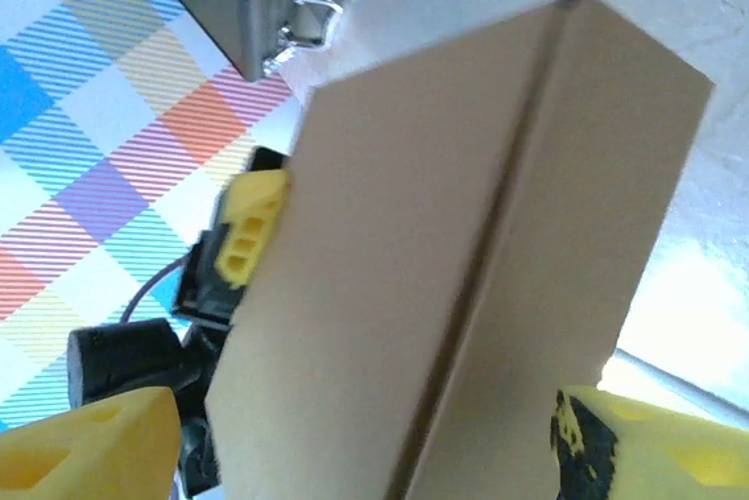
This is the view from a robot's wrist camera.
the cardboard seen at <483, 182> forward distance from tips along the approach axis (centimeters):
2.9
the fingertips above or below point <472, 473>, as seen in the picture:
above
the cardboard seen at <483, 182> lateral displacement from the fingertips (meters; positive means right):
0.024
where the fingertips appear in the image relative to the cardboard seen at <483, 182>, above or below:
below
